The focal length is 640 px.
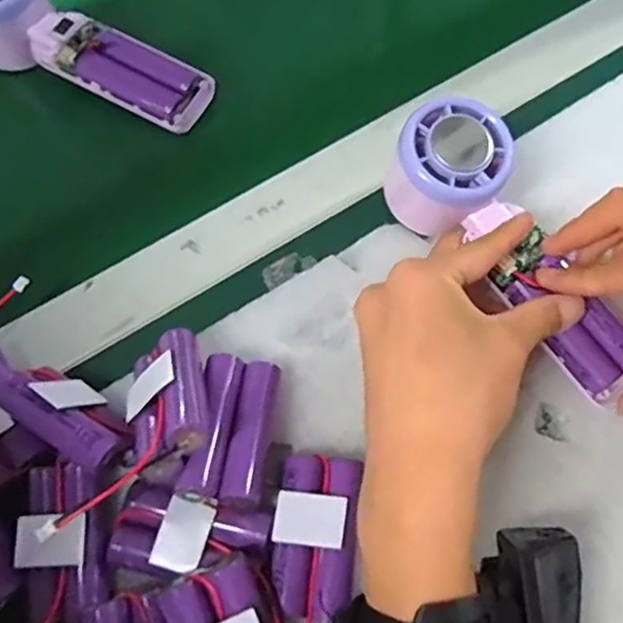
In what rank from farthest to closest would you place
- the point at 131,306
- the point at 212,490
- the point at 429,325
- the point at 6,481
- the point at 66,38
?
the point at 66,38
the point at 131,306
the point at 6,481
the point at 212,490
the point at 429,325

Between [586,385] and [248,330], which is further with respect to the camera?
[248,330]

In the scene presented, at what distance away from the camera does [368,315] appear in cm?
27.2

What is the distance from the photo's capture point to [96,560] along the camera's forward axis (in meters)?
0.29

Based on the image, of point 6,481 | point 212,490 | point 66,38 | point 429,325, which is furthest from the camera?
point 66,38

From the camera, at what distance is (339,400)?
0.32m

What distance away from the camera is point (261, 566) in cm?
28.4

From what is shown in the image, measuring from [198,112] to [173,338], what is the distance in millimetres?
155

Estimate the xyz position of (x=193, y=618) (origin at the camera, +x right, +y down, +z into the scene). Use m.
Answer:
(-0.045, 0.119, 0.264)

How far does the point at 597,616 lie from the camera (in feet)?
0.90

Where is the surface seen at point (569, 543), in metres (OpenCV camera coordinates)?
(0.103, 0.093, 0.253)

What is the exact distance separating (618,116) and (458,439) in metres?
0.24

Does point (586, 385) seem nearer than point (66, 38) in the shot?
Yes

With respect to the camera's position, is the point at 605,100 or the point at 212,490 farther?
the point at 605,100

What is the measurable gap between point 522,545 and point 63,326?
9.87 inches

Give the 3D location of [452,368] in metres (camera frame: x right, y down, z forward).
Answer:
(0.056, 0.022, 0.249)

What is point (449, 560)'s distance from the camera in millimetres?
226

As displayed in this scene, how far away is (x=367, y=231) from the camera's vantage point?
354 mm

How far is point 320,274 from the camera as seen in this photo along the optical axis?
0.34 meters

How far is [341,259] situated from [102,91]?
0.18 metres

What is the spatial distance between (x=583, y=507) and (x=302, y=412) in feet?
0.46

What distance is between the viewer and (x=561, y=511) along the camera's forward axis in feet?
0.95

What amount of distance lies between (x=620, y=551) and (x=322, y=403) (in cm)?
15.3
